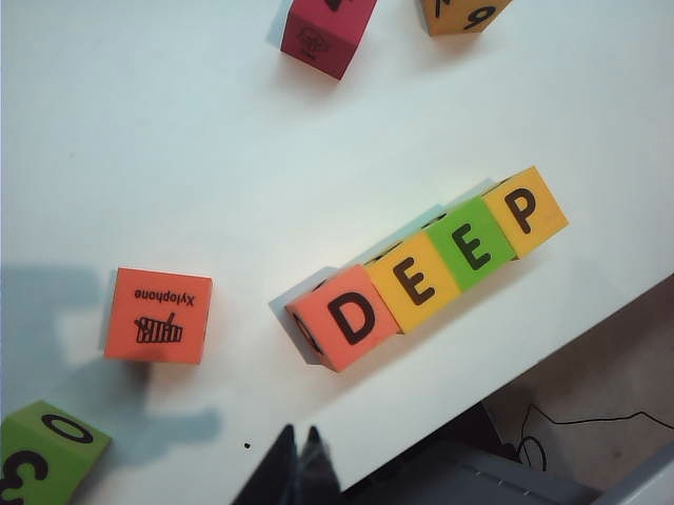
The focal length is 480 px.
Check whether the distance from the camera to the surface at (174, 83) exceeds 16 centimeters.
yep

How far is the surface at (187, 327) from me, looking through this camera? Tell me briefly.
Estimated at 28 centimeters.

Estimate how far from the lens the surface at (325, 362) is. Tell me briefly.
Looks like 31 centimeters.

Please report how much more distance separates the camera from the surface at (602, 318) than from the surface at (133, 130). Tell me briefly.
The surface at (602, 318) sits 8 centimeters further back.

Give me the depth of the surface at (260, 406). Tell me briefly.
Looks like 33 centimeters.

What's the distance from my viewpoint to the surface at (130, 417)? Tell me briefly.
About 31 centimeters.

